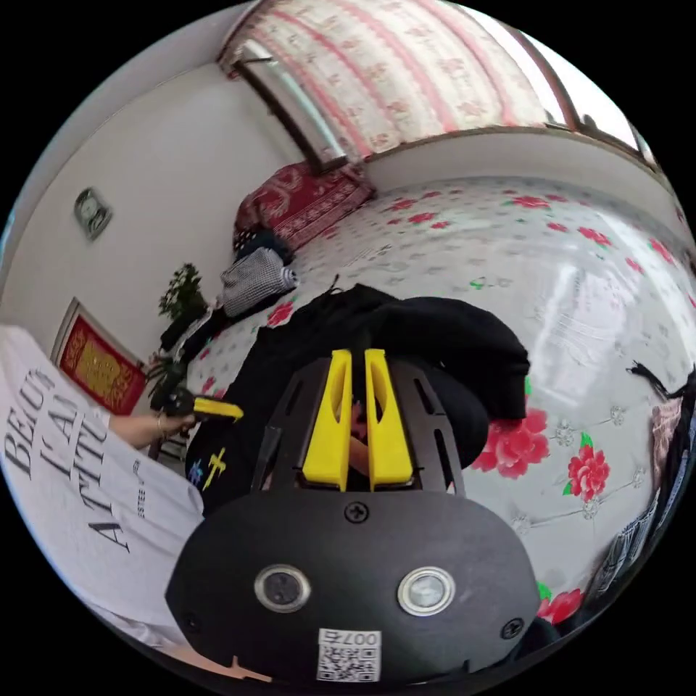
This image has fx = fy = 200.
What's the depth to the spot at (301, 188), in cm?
123.0 centimeters.
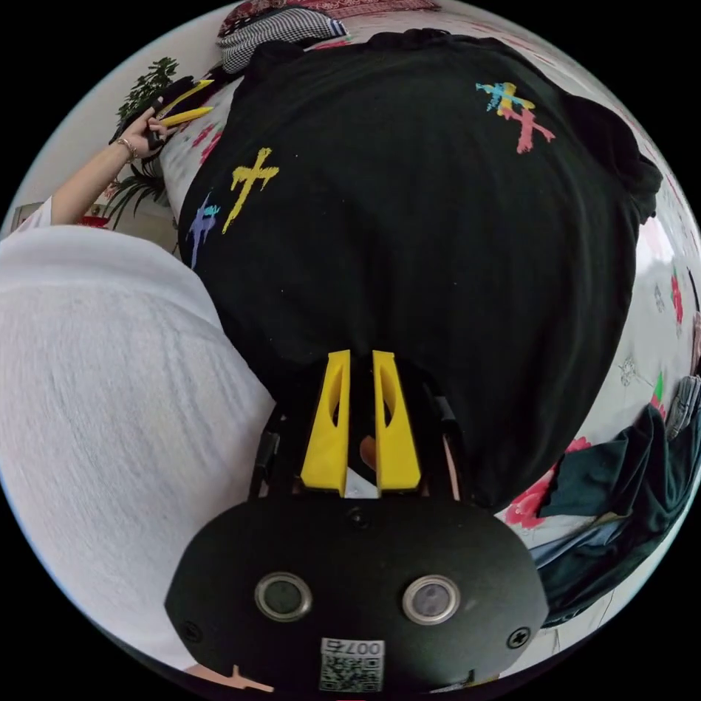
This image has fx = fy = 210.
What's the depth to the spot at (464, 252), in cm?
13.8 centimeters.
